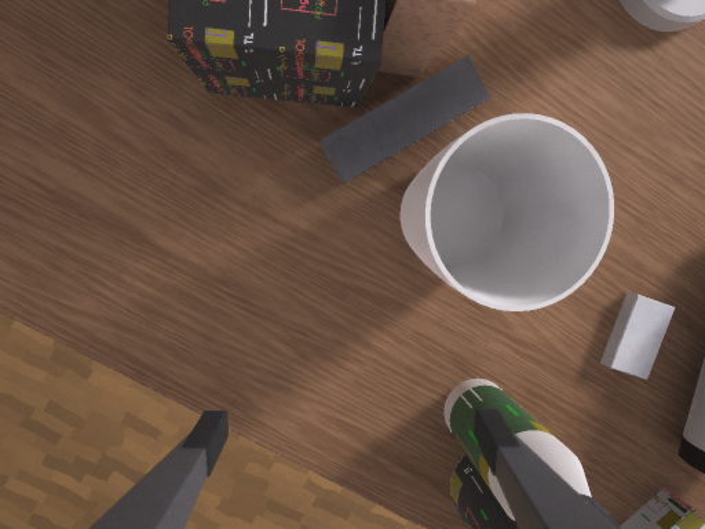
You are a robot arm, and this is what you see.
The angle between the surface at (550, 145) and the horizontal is 87°.
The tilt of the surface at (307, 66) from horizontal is 90°.
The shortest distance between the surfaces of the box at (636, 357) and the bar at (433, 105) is 18.5 cm.
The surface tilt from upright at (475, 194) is 90°.
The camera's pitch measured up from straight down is 8°.
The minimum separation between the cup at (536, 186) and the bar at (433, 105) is 1.7 cm.
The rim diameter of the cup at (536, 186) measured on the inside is 9.3 cm.
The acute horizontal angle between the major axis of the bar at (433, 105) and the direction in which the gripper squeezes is 30°.
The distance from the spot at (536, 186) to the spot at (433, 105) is 8.7 cm.
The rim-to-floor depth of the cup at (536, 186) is 10.8 cm.
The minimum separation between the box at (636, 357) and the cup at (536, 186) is 11.2 cm.
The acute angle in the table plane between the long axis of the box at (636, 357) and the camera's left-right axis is 71°.
